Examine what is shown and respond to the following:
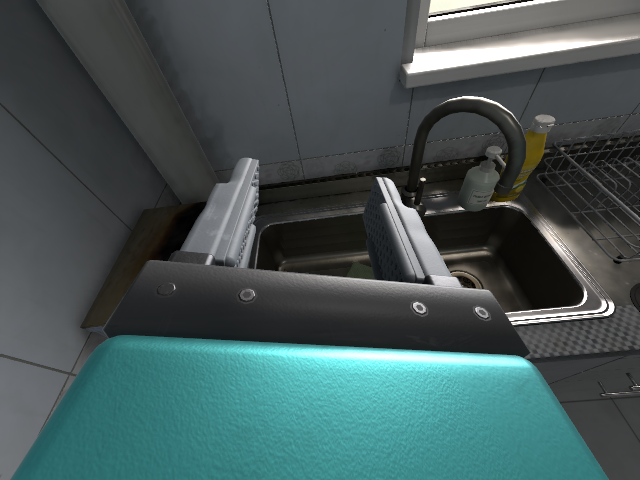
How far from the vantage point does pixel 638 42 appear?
1.734ft

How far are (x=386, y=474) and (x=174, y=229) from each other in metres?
0.652

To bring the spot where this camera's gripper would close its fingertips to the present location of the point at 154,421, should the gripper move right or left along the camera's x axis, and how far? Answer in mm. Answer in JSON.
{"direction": "left", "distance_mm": 23}

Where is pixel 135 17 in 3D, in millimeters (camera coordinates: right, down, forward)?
(-353, -426, 500)

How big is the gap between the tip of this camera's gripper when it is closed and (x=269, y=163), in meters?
0.659

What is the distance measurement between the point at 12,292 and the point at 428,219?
850 millimetres

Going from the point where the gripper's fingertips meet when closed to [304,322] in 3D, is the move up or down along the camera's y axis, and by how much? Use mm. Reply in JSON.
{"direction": "down", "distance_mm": 47}

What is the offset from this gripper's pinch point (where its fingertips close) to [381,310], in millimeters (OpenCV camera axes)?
(18, 46, -86)

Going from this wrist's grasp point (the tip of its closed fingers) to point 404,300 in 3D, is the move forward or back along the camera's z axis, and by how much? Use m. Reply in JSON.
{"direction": "back", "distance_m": 0.083}

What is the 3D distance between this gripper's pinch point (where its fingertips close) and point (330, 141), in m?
0.618

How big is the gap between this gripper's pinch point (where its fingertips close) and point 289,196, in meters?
0.699

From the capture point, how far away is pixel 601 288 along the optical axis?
1.782 ft

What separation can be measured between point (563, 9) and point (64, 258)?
1.155m

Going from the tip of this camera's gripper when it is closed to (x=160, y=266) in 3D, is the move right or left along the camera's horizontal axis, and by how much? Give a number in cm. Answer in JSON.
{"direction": "left", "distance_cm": 3.6}

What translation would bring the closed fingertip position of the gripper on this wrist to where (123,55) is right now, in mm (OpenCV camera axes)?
(-316, -271, 273)

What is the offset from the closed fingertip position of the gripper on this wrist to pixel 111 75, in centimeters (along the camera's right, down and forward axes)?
(-34.3, -24.4, 28.2)

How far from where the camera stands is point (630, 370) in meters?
0.736

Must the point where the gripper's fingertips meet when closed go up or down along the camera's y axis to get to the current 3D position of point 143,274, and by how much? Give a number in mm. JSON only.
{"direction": "down", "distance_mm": 37}

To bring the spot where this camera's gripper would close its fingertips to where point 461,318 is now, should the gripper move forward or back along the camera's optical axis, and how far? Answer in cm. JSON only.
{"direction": "back", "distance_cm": 8.4}

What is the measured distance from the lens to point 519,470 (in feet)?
0.143
